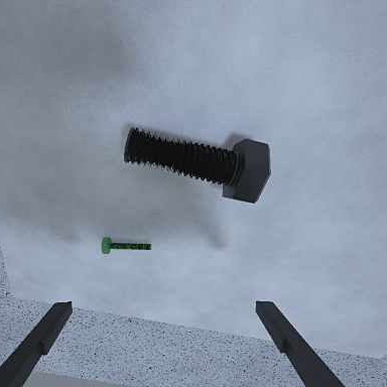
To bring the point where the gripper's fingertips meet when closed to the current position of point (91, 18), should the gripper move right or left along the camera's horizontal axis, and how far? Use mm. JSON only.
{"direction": "left", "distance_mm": 33}

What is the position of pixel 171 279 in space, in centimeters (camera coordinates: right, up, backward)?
(-1.9, -7.2, -20.4)

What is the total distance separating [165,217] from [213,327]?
135 millimetres

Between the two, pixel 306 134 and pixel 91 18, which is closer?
pixel 91 18

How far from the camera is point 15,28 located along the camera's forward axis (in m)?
0.112

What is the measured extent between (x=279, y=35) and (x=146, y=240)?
0.146 m

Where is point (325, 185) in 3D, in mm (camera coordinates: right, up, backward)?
(81, 5, -162)

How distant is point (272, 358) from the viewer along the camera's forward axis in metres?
0.269

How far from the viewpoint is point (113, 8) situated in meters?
0.111

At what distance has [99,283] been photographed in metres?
0.206

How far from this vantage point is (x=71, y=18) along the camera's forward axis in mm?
111

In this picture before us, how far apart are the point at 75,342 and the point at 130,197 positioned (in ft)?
0.663

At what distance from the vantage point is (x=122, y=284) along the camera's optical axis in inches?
8.15

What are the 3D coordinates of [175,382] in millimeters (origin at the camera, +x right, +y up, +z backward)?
(-22, -230, -300)

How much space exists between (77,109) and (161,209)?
81 millimetres

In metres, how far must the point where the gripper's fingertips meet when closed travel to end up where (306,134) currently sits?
0.122

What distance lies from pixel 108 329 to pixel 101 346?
36 mm

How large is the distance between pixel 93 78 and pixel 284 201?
0.445 feet

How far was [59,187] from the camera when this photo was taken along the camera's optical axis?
15.7 cm

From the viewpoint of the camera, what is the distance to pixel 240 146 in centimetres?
13.4

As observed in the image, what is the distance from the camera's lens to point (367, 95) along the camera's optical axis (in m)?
0.135
